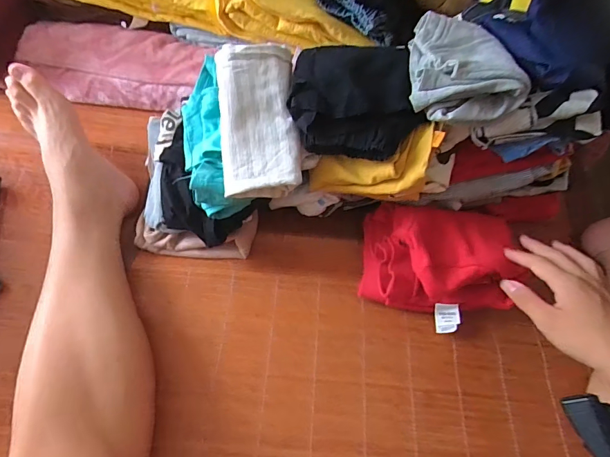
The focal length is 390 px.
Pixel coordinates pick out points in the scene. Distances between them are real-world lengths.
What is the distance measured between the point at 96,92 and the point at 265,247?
43.9cm

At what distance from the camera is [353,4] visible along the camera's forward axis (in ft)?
2.275

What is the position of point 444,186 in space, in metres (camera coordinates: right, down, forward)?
(0.182, -0.055, 0.516)

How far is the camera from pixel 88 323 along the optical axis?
1.377 feet

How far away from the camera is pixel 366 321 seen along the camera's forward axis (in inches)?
20.92

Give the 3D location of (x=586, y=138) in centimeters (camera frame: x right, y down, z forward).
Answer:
(32.1, -10.3, 45.3)

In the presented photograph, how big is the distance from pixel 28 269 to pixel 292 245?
14.79 inches

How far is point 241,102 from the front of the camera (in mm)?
462

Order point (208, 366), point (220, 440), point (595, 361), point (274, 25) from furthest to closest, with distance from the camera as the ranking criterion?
1. point (274, 25)
2. point (208, 366)
3. point (220, 440)
4. point (595, 361)

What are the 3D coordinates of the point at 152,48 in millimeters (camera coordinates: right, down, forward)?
(-283, -333, 726)

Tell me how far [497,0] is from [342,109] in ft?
1.439

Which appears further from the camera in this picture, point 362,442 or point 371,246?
point 371,246

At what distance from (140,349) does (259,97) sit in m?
0.322

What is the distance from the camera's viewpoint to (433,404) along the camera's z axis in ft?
1.576

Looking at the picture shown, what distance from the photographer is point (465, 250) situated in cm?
52.3

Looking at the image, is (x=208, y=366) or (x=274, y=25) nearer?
(x=208, y=366)

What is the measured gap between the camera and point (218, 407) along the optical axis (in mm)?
452

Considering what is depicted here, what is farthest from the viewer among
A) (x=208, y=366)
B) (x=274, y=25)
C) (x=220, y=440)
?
(x=274, y=25)

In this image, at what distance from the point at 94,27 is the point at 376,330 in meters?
0.720

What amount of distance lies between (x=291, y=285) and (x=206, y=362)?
0.493 ft

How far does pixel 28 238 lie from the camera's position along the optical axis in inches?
22.90

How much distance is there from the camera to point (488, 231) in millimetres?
523

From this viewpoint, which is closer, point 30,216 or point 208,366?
point 208,366
